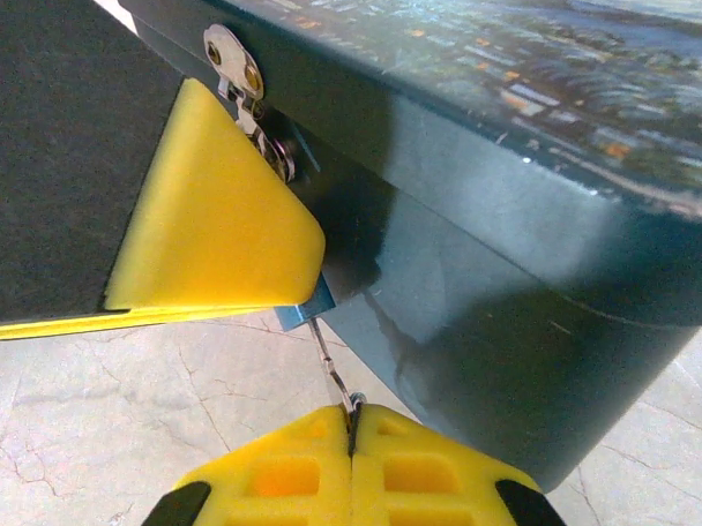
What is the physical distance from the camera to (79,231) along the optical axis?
0.054 metres

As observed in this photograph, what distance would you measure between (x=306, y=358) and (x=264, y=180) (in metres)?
0.117

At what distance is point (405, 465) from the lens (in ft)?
0.236

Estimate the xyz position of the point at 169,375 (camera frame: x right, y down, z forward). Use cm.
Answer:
(-8.0, 5.0, 19.8)

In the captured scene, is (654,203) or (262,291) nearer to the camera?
(654,203)

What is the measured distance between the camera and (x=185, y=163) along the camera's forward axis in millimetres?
61

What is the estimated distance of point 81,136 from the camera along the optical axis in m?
0.054

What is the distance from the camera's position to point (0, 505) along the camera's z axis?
196 mm

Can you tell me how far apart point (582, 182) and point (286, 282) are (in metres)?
0.051

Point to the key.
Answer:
(331, 369)

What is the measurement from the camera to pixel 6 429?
0.709ft

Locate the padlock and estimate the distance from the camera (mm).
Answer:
[301, 314], 95 mm

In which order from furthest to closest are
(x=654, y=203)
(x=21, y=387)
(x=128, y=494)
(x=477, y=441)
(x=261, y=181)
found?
1. (x=21, y=387)
2. (x=128, y=494)
3. (x=477, y=441)
4. (x=261, y=181)
5. (x=654, y=203)

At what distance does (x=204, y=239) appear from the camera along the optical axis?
0.065 m

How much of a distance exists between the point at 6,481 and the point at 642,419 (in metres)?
0.257

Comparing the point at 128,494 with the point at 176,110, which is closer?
the point at 176,110

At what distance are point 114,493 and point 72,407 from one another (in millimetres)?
52

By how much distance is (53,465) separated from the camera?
197 millimetres

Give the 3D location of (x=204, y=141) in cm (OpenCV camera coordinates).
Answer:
(-2.1, -1.7, 6.3)
